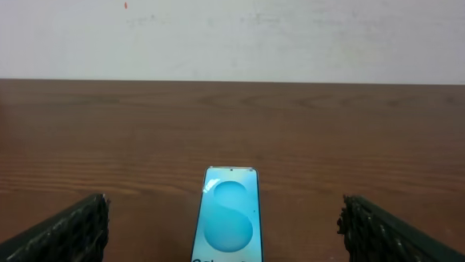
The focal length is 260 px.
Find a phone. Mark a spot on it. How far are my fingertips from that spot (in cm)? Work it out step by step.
Where the fingertips would meet: pixel (222, 210), depth ≈ 9.5 cm
Phone: pixel (228, 228), depth ≈ 27.1 cm
Ahead = object depth - fingertip depth = 27.1 - 9.5 = 17.6 cm
Right of the fingertips ≈ 0.5 cm
Down from the fingertips ≈ 8.1 cm
Distance = √(ahead² + right² + down²) = √(17.6² + 0.5² + 8.1²) = 19.4 cm
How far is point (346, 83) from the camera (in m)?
0.63
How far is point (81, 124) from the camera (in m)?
0.45
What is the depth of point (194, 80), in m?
0.62
